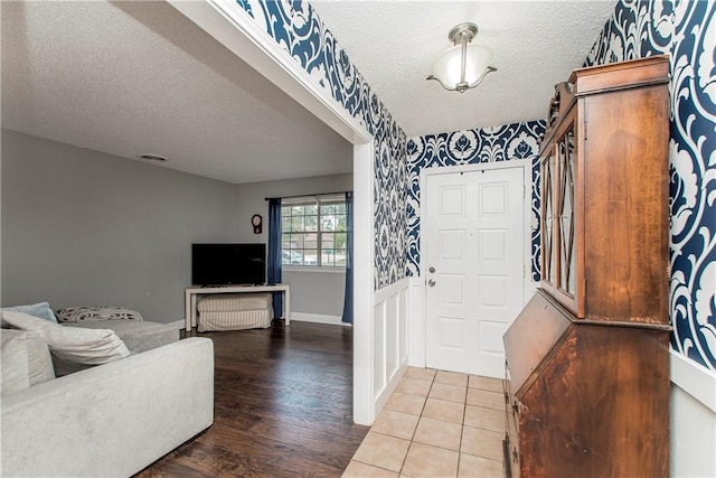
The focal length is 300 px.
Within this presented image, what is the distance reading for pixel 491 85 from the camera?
2133mm

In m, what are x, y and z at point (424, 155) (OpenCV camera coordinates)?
(0.70, -0.88, 3.17)

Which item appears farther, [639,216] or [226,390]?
[226,390]

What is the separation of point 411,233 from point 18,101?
3527 millimetres

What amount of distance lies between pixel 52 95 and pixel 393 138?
2709 mm

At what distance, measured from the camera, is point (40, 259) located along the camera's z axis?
10.6ft

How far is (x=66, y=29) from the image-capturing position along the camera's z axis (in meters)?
1.62

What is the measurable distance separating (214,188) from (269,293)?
2100 mm

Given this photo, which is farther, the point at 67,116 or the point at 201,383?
the point at 67,116

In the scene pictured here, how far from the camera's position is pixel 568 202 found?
1142 millimetres

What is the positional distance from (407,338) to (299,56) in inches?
105

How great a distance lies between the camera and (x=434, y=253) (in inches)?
122

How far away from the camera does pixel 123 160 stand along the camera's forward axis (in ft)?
13.1

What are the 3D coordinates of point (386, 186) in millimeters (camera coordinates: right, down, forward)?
(239, -440, 2531)

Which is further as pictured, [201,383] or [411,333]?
[411,333]

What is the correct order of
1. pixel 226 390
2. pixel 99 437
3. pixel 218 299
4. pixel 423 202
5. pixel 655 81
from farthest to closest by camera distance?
pixel 218 299 > pixel 423 202 > pixel 226 390 > pixel 99 437 > pixel 655 81

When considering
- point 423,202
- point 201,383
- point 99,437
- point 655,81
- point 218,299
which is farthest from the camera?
point 218,299

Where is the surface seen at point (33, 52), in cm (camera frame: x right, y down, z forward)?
(-192, -111, 179)

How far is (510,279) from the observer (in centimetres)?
285

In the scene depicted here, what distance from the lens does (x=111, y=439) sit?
1.54m

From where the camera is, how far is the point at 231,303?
457 cm

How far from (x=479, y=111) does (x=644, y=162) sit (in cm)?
183

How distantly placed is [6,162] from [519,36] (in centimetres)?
456
